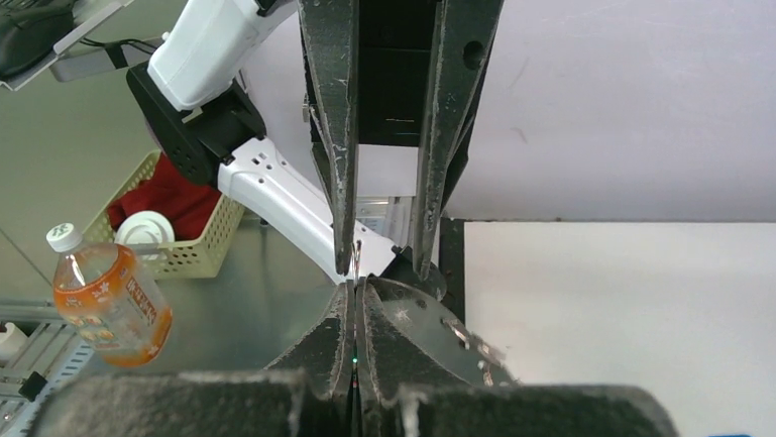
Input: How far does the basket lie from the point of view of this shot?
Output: around 71.6 centimeters
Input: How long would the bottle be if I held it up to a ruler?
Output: around 19.5 centimeters
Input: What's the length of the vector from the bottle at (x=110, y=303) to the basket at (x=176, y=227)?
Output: around 25.0 centimeters
